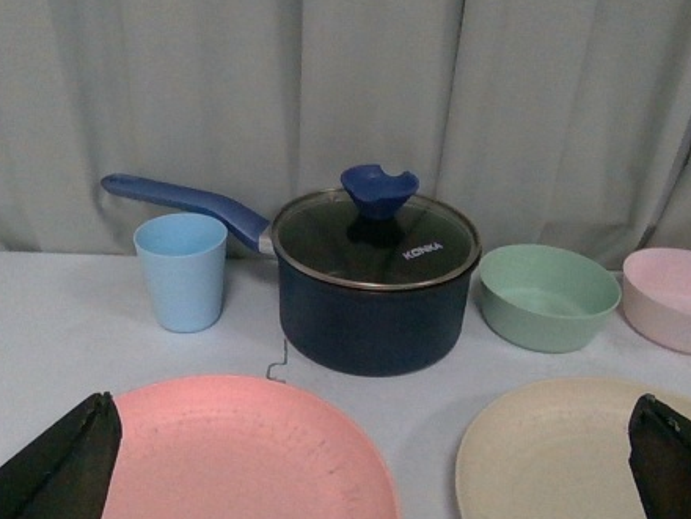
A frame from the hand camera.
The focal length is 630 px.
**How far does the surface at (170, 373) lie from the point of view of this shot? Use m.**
0.491

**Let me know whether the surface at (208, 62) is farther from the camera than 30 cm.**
Yes

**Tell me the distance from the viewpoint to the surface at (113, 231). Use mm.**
612

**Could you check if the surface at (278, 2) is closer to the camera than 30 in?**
Yes

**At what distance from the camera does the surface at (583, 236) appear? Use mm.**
637

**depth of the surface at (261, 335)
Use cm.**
53.8

